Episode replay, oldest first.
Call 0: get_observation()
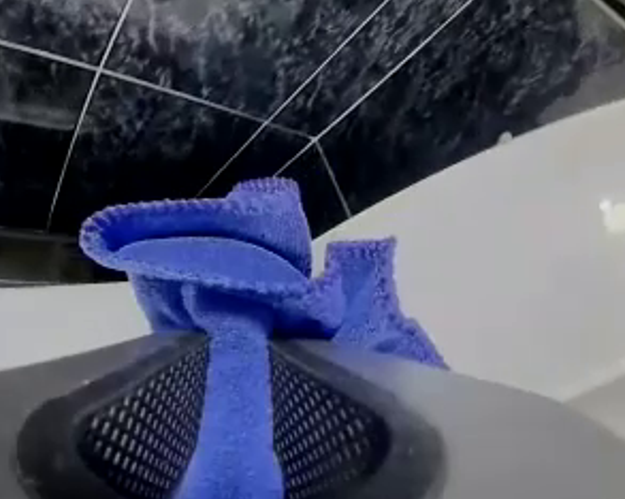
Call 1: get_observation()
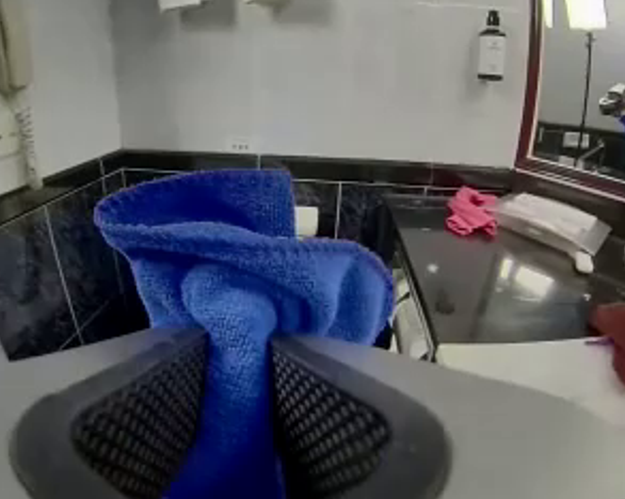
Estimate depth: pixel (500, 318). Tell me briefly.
The camera sees pixel (500, 318) at a depth of 0.472m.

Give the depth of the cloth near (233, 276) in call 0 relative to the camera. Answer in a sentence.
Seen from the camera, the cloth near (233, 276) in call 0 lies at a depth of 0.099m.

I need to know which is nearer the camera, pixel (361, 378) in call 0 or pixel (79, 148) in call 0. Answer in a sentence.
Checking pixel (361, 378) in call 0 against pixel (79, 148) in call 0, the one with less depth is pixel (361, 378) in call 0.

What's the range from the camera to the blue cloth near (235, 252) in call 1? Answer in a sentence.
The estimated depth of the blue cloth near (235, 252) in call 1 from the camera is 0.100m.

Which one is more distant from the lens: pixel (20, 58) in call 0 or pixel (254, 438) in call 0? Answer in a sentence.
Between pixel (254, 438) in call 0 and pixel (20, 58) in call 0, the one that lies farther from the camera is pixel (20, 58) in call 0.

